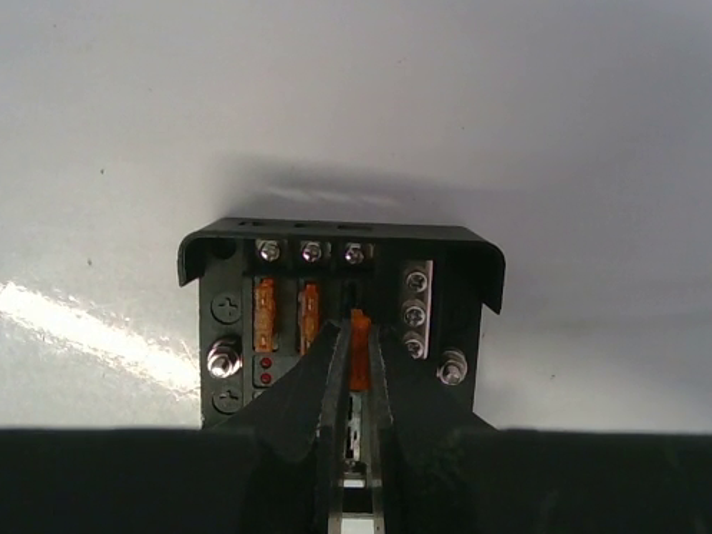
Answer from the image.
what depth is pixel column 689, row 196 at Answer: 18.2 cm or so.
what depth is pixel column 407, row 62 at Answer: 17.1 cm or so.
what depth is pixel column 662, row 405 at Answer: 19.8 cm or so.
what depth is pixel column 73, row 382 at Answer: 19.2 cm or so.
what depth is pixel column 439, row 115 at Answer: 17.5 cm or so.
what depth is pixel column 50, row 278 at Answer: 18.4 cm or so.
